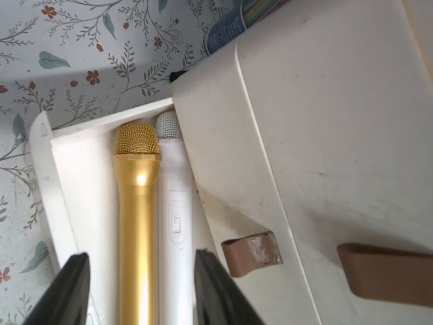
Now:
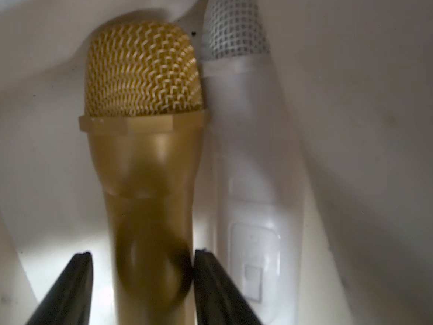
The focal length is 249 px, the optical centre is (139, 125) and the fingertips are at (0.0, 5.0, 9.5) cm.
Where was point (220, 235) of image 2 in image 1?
[163, 205]
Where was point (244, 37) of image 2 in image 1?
[173, 132]
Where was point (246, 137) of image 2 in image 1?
[174, 167]
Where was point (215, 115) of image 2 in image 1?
[162, 158]
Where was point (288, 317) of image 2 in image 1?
[189, 238]
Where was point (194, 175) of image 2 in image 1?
[157, 180]
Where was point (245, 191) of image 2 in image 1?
[173, 187]
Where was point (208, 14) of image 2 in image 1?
[159, 122]
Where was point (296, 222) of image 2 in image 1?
[191, 196]
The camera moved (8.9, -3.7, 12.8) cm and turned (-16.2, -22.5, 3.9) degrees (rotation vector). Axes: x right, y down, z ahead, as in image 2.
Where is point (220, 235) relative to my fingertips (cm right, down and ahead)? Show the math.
In image 1: (163, 205)
Lens distortion: small
With the camera's turn undone = (163, 205) rotated by (16.2, 22.5, -3.9) degrees = (271, 131)
Parallax in y = 131 − 235 = -104 px
Pixels from centre = 131 − 125 = 6 px
Depth = (focal length × move down − pixels from centre × move ahead) ÷ parallax = (249 × (-3.7) − 6 × 12.8) ÷ (-104) = (-921.3 − 76.8) ÷ (-104) = -998.1 ÷ (-104) = 9.6 cm
Right of the camera ≈ 3.1 cm
Down from the camera ≈ 4.0 cm
From the fingertips = (right, down, depth) − fingertips = (3.1, 4.0, 9.6) − (0.0, 5.0, 9.5) = (3.1, -1.0, 0.1) cm
If I closed now, would that point be between the fingertips? maybe
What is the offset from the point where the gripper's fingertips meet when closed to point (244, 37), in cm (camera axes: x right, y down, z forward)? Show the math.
In image 1: (173, 132)
Lens distortion: small
With the camera's turn undone = (173, 132) rotated by (16.2, 22.5, -3.9) degrees = (286, 48)
Parallax in x = 286 − 244 = 42 px
Pixels from centre = 286 − 139 = 147 px
Depth = (focal length × move right − pixels from centre × move ahead) ÷ parallax = (249 × 8.9 − 147 × 12.8) ÷ 42 = (2216.1 − 1881.6) ÷ 42 = 334.5 ÷ 42 = 8.0 cm
Right of the camera ≈ 3.4 cm
Down from the camera ≈ -2.7 cm
From the fingertips = (right, down, depth) − fingertips = (3.4, -2.7, 8.0) − (0.0, 5.0, 9.5) = (3.4, -7.7, -1.5) cm
If I closed now, would that point be between the fingertips? no
